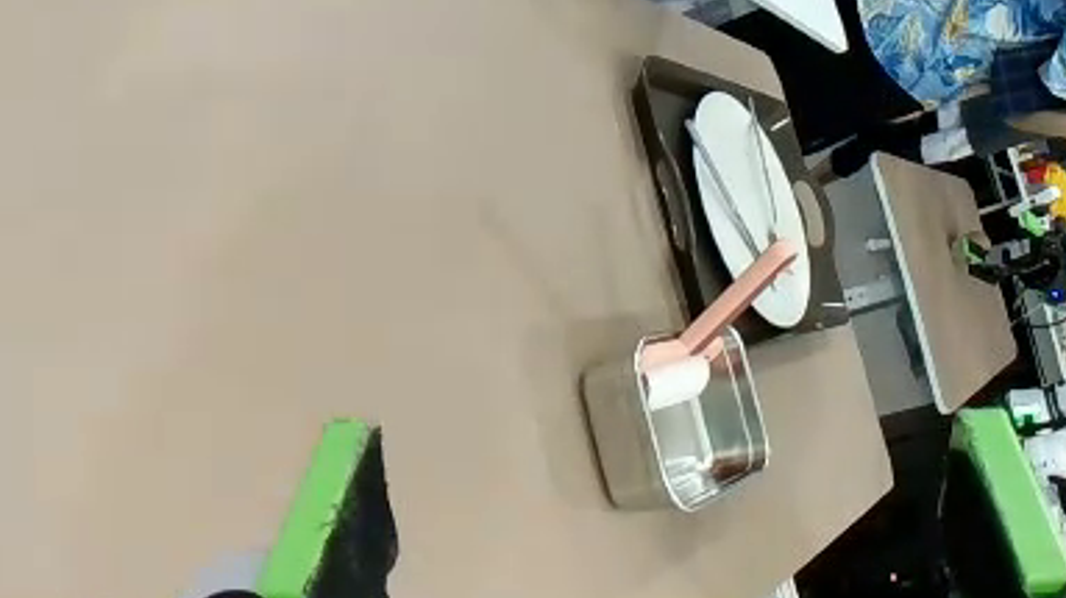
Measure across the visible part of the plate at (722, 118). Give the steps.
Physical size: about 25.0 cm
Opposite edges: (706, 94), (794, 323)
Size in pixels = sqrt((794 - 706)^2 + (323 - 94)^2) = 245 px
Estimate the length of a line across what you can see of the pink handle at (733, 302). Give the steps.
Physical size: about 10.8 cm
Opposite edges: (685, 351), (791, 244)
Size in pixels = sqrt((791 - 685)^2 + (351 - 244)^2) = 151 px
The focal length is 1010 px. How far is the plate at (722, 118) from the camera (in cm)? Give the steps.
Distance = focal length * physical size / size in pixels = 1010 * 25.0 / 245 = 103.1 cm
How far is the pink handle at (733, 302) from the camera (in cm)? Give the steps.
Distance = focal length * physical size / size in pixels = 1010 * 10.8 / 151 = 72.2 cm
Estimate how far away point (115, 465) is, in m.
0.37
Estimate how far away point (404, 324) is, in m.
0.56
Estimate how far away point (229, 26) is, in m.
0.51
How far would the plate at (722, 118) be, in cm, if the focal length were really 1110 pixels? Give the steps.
Distance = focal length * physical size / size in pixels = 1110 * 25.0 / 245 = 113.3 cm
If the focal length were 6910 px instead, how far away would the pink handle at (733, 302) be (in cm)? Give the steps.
Distance = focal length * physical size / size in pixels = 6910 * 10.8 / 151 = 494.2 cm
